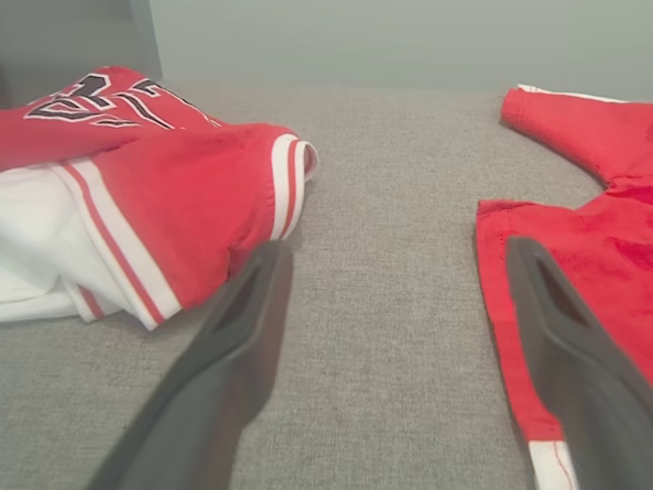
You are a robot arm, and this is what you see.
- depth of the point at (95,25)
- Roughly 73.6 in
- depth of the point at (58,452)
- Roughly 8.6 in
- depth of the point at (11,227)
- Roughly 10.6 in
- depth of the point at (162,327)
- Roughly 10.0 in
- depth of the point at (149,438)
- Roughly 2.7 in
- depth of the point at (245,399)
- Roughly 3.2 in
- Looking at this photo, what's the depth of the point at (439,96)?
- Roughly 17.8 in
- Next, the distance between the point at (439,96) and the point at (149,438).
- Roughly 16.9 in
